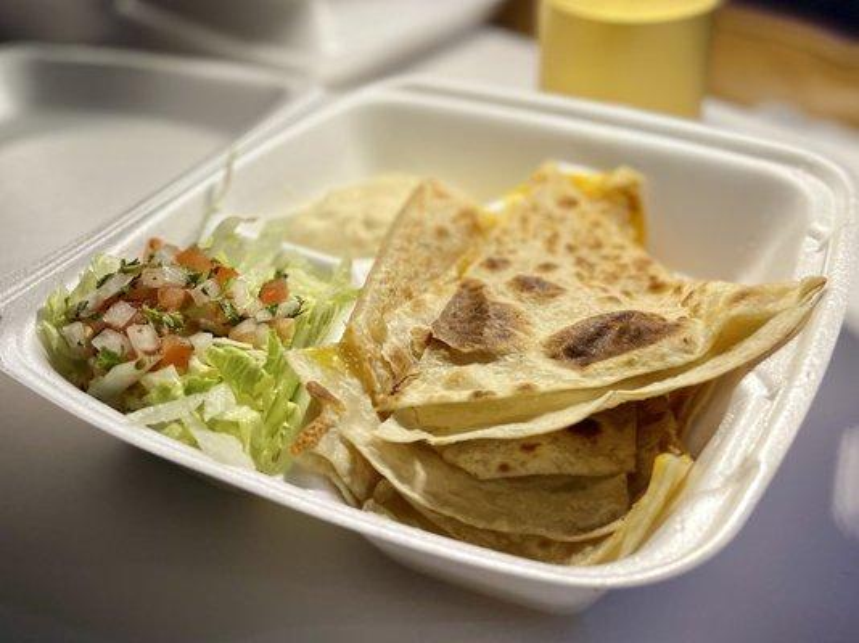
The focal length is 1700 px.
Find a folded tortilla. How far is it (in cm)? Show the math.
Pixel: (554, 323)
Edge pixels: (351, 346), (821, 288)
Apparent span = √((821 - 351)² + (346 - 288)²) = 474 px
Physical span ≈ 11.0 cm
Depth = focal length · physical span / apparent span = 1700 · 11.0 / 474 = 39.5 cm
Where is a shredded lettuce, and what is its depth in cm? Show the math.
Pixel: (219, 370)
Edge pixels: (61, 373), (328, 338)
Apparent span = √((328 - 61)² + (373 - 338)²) = 269 px
Physical span ≈ 6.2 cm
Depth = focal length · physical span / apparent span = 1700 · 6.2 / 269 = 39.2 cm
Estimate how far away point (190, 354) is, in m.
0.396
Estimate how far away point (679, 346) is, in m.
0.379
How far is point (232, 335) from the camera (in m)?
0.403
